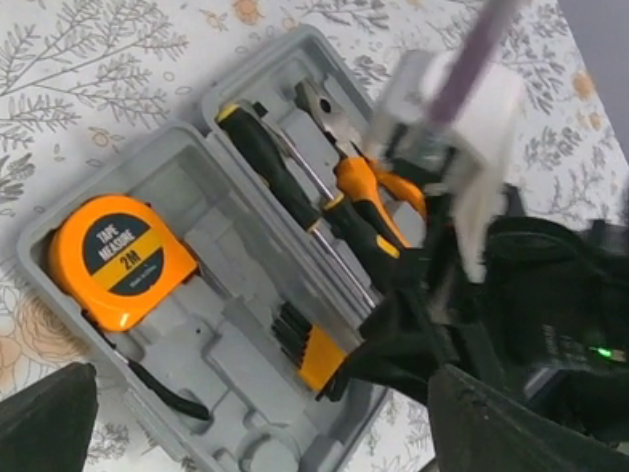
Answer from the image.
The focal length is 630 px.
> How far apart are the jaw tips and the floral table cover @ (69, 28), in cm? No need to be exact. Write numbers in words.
twenty-seven centimetres
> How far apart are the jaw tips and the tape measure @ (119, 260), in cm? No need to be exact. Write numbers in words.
sixteen centimetres
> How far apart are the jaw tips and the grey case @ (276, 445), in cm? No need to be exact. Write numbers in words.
nineteen centimetres
